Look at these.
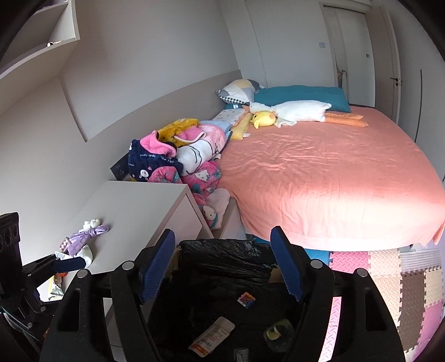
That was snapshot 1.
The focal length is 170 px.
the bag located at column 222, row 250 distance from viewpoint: 16.4 inches.
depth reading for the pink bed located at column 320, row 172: 31.3 inches.
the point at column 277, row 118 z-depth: 53.3 inches.
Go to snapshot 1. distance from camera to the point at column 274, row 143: 43.8 inches.
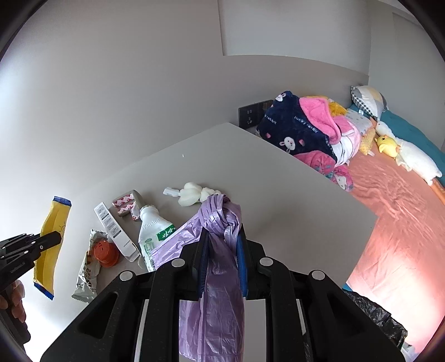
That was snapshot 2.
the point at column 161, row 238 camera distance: 9.0 inches.
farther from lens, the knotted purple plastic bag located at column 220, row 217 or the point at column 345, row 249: The point at column 345, row 249.
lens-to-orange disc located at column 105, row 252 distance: 8.1 inches.
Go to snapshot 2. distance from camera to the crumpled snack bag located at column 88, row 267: 7.5 inches.
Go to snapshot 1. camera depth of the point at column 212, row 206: 30.1 inches.
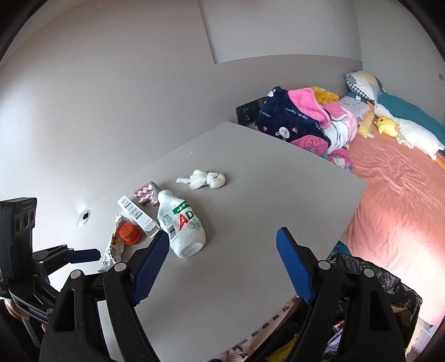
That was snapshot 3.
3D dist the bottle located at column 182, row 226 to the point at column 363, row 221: 30.4 inches.
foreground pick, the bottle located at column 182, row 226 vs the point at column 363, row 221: The bottle located at column 182, row 226.
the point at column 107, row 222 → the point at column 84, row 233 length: 3.8 inches.
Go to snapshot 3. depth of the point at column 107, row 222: 13.9 inches.
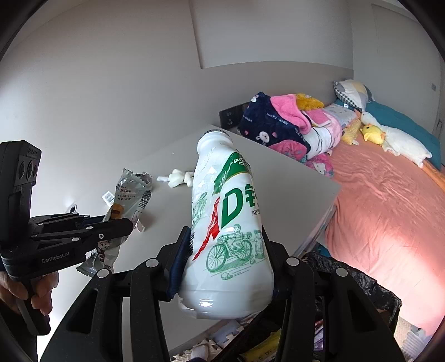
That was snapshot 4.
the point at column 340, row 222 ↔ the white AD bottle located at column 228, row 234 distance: 31.5 inches.
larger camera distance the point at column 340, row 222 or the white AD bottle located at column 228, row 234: The point at column 340, row 222.
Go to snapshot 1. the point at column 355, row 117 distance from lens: 40.7 inches.
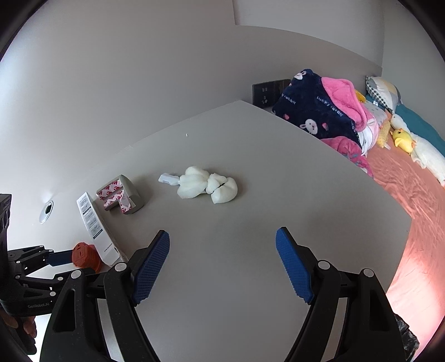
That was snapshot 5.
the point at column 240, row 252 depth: 6.9 inches.
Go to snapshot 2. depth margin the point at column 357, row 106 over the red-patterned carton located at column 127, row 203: 32.1 inches.
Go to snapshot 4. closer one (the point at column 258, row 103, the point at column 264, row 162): The point at column 264, row 162.
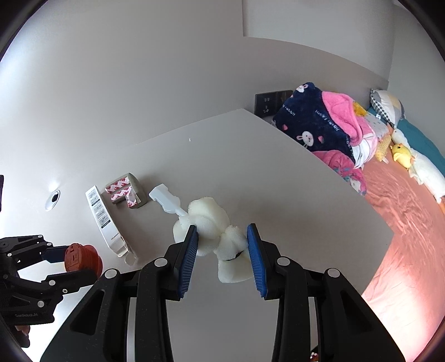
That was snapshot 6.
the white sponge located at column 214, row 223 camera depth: 4.8 inches.
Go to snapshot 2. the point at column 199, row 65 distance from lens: 14.1 inches.
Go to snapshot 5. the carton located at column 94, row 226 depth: 7.0 inches.
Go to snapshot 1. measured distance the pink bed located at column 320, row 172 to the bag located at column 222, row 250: 26.8 inches.
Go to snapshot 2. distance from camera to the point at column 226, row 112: 19.8 inches.
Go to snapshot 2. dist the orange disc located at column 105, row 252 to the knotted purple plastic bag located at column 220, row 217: 8.6 inches.
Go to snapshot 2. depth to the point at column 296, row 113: 18.1 inches.
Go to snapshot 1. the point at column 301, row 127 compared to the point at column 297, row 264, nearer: The point at column 297, row 264.
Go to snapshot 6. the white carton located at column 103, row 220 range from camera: 8.2 inches.
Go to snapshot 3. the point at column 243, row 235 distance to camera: 10.5 inches.
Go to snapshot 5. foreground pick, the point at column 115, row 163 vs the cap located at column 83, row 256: The cap located at column 83, row 256.
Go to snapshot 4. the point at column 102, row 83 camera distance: 12.3 inches.
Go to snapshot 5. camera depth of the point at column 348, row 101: 12.5 inches.
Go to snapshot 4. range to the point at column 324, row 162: 25.9 inches.
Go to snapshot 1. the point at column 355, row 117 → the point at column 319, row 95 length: 18.4 inches.
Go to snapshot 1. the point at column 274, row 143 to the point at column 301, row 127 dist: 13.8 inches.
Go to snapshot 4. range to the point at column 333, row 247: 28.7 inches.
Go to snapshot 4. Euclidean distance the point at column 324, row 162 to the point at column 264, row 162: 16.9 inches.
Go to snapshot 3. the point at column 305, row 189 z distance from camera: 12.0 inches.
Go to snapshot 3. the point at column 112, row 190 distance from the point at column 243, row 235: 16.4 inches.
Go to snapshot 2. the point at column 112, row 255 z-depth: 8.4 inches.
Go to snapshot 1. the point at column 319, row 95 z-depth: 52.4 inches.
